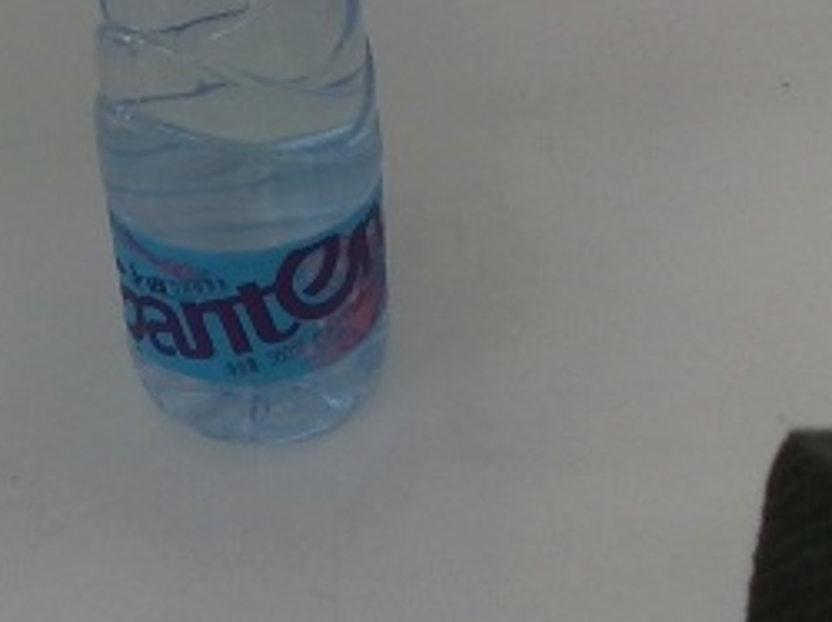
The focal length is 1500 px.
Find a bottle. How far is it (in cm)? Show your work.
Location: (234, 54)
Opposite edges: (99, 97), (370, 66)
Apparent size = √((370 - 99)² + (97 - 66)²) = 273 px
Real size ≈ 6.1 cm
Distance = focal length · real size / apparent size = 1500 · 6.1 / 273 = 33.5 cm
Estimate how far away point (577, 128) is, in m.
0.481
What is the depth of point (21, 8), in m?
0.588
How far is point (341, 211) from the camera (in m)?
0.335
